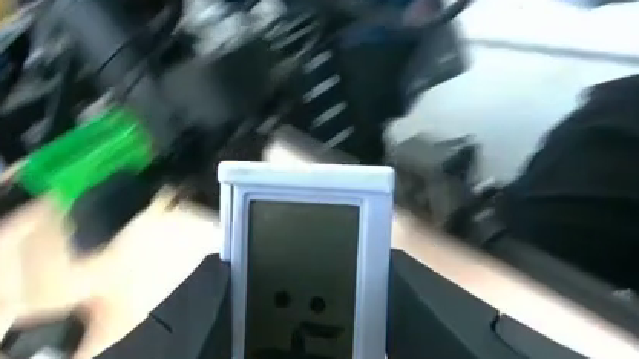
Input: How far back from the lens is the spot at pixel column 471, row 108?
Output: About 82.8 in.
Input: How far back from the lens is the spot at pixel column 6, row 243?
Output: About 19.6 in.
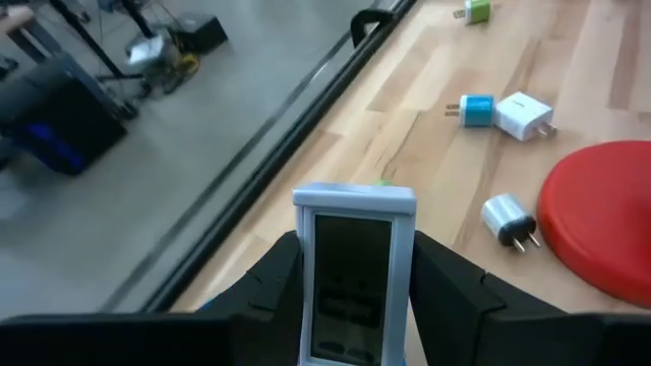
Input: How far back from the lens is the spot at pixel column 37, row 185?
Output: About 92.9 in.
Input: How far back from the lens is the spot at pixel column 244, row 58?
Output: About 104.3 in.
